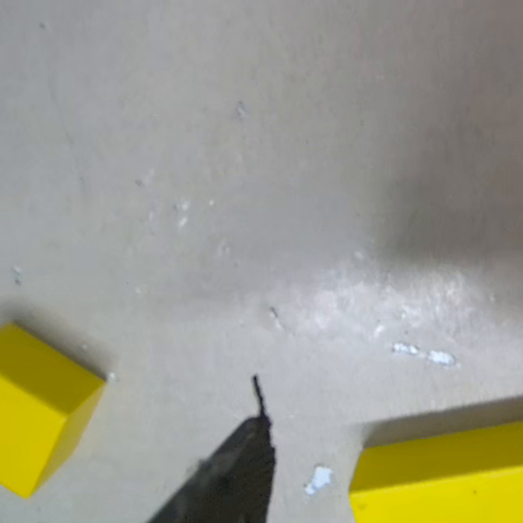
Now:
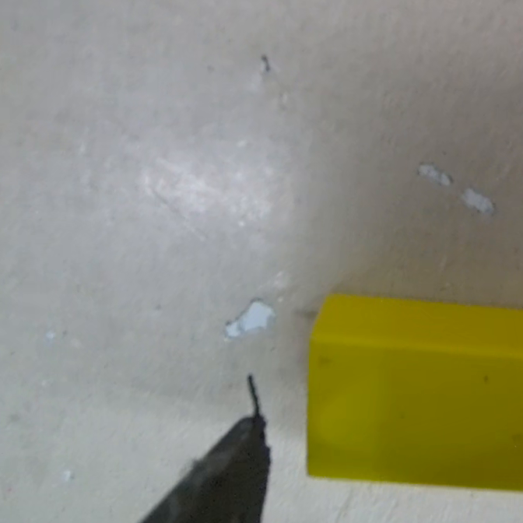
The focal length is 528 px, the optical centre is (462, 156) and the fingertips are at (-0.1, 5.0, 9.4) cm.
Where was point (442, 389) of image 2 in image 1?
[447, 507]
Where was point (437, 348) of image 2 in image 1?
[434, 479]
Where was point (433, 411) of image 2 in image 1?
out of view
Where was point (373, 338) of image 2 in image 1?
[392, 481]
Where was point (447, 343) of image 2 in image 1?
[441, 473]
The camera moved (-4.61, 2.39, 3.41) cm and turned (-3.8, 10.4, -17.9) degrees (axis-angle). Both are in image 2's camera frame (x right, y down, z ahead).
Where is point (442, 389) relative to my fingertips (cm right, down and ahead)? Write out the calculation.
Match in image 1: (447, 507)
Lens distortion: small
Without the rotation = (447, 507) rotated by (3.8, -10.4, 17.9) degrees = (251, 436)
Shift in x = 251 - 442 = -191 px
Pixels from centre = 251 - 462 = -211 px
Depth = (focal length · move right - pixels from centre · move ahead) / shift = (528 · (-4.61) - (-211) · 3.41) / (-191) = (-2434.08 - (-719.51)) / (-191) = -1714.57 / (-191) = 9.0 cm
Right of the camera ≈ -0.3 cm
Down from the camera ≈ 3.7 cm
Offset = (right, down, depth) - fingertips = (-0.3, 3.7, 9.0) - (-0.1, 5.0, 9.4) = (-0.2, -1.3, -0.4) cm
Would closing now pinch that exact spot? maybe
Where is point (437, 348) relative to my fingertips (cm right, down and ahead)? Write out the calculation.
Match in image 1: (434, 479)
Lens distortion: small
Without the rotation = (434, 479) rotated by (3.8, -10.4, 17.9) degrees = (246, 407)
Shift in x = 246 - 437 = -191 px
Pixels from centre = 246 - 462 = -216 px
Depth = (focal length · move right - pixels from centre · move ahead) / shift = (528 · (-4.61) - (-216) · 3.41) / (-191) = (-2434.08 - (-736.56)) / (-191) = -1697.52 / (-191) = 8.9 cm
Right of the camera ≈ -0.4 cm
Down from the camera ≈ 3.0 cm
Offset = (right, down, depth) - fingertips = (-0.4, 3.0, 8.9) - (-0.1, 5.0, 9.4) = (-0.3, -2.0, -0.5) cm
Would closing now pinch that exact spot? no
